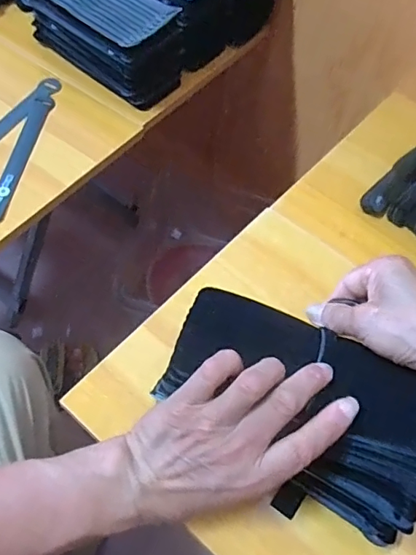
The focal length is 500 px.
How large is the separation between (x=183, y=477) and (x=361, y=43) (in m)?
0.63

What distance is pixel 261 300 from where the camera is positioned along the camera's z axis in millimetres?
480

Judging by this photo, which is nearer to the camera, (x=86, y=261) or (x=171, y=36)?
(x=171, y=36)

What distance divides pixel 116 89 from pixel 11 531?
0.49 metres

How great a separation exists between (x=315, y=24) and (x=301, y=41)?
34 mm

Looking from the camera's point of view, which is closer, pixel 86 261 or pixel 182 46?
pixel 182 46

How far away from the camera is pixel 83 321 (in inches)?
41.77

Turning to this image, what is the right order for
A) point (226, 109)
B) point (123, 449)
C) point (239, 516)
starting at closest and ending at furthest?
1. point (123, 449)
2. point (239, 516)
3. point (226, 109)

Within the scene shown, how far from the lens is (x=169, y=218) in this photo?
3.550 ft

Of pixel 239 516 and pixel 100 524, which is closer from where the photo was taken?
pixel 100 524

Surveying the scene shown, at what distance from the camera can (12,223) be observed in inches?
19.88

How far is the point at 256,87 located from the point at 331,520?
2.689 feet

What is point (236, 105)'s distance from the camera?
1004 mm

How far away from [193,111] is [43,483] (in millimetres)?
834

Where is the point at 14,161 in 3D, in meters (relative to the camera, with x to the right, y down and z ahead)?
(-0.218, -0.131, 0.550)

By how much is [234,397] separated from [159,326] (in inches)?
6.54

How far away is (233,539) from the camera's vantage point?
373 millimetres

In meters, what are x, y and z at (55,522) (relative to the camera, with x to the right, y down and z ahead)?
(-0.092, 0.148, 0.299)

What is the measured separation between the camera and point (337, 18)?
0.69 meters

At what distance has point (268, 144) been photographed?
1.04m

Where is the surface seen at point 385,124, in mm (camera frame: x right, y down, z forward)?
(230, -199, 649)

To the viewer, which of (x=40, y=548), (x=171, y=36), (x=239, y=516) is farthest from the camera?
(x=171, y=36)

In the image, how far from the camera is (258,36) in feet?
2.40
